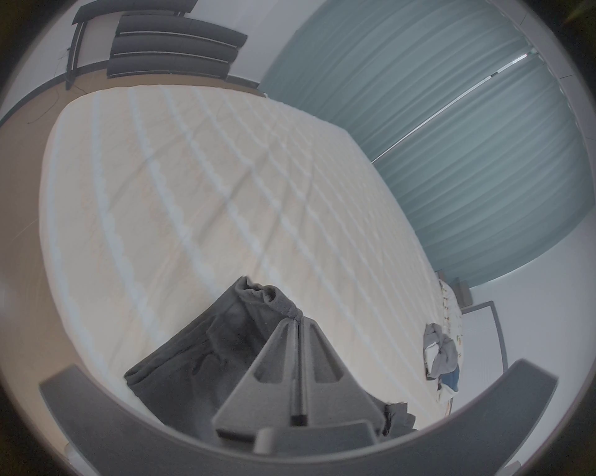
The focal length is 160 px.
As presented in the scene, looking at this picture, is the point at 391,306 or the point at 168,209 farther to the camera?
the point at 391,306

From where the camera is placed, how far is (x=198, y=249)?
16.7cm

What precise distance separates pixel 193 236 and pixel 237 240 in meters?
0.06

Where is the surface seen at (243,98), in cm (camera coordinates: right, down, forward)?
(-16.3, -42.2, 37.7)

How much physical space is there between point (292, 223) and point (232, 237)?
11.5cm

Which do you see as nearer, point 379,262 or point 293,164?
point 293,164

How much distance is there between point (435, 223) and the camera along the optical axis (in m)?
1.21

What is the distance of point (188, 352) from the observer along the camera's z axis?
0.372 feet

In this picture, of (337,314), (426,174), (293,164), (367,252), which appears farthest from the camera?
(426,174)

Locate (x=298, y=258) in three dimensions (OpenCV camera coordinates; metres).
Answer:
(0.002, 0.033, 0.260)

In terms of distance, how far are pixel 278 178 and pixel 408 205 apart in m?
1.45

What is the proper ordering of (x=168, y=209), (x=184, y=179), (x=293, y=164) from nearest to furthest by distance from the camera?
(x=168, y=209), (x=184, y=179), (x=293, y=164)

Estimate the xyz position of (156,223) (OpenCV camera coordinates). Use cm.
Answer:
(-15.8, -1.6, 14.4)

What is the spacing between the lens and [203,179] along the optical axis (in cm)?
20.3

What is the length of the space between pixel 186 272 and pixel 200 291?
0.03 metres

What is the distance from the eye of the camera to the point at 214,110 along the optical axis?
0.910 ft

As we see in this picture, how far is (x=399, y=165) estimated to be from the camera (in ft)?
3.90

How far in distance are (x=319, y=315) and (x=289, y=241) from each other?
128 millimetres

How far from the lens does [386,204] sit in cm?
79.9

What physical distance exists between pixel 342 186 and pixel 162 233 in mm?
486

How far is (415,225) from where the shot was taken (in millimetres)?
1326

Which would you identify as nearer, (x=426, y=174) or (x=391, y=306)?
(x=391, y=306)

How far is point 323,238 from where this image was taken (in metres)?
0.32
